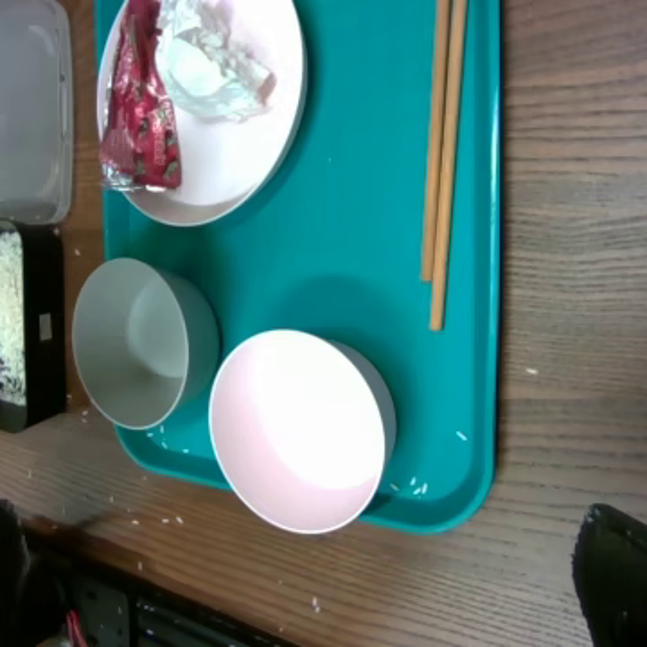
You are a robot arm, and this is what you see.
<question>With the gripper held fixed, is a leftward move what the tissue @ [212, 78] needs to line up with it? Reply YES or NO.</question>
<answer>NO</answer>
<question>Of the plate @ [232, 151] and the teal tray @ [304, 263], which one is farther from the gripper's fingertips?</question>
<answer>plate</answer>
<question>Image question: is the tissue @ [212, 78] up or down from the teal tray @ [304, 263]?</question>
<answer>up</answer>
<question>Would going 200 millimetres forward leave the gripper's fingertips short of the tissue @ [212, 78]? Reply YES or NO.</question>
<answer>YES</answer>
